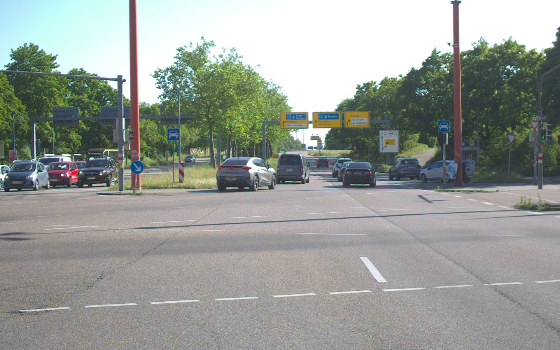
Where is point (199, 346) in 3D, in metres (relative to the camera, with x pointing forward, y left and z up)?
(8.46, 0.66, -1.47)

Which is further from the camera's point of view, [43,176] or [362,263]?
[43,176]

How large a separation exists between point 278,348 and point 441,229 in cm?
1349

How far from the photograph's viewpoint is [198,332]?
9.15 meters

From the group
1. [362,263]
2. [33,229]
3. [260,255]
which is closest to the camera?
[362,263]

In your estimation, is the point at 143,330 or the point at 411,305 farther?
the point at 411,305

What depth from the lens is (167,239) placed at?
18948mm

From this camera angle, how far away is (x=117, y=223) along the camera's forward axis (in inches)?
907

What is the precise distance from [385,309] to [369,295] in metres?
0.90

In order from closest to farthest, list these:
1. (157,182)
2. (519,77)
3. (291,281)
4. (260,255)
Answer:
(291,281), (260,255), (157,182), (519,77)

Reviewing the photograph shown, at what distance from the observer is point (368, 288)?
1203cm

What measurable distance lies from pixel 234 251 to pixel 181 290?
15.2 feet

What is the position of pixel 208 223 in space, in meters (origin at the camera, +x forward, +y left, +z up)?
(23.34, 1.63, -1.20)

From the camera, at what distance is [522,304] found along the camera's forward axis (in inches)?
427

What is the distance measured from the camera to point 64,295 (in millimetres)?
11422

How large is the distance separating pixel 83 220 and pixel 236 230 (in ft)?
16.8

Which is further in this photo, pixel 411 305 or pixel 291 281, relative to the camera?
pixel 291 281

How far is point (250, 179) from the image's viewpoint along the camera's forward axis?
45547 mm

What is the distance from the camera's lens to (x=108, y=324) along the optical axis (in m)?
9.50

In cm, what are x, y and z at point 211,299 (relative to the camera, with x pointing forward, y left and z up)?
(1116, 75, -142)

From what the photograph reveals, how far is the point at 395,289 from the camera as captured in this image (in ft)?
39.4

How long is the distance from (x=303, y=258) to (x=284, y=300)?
436 centimetres

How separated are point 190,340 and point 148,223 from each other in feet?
48.7
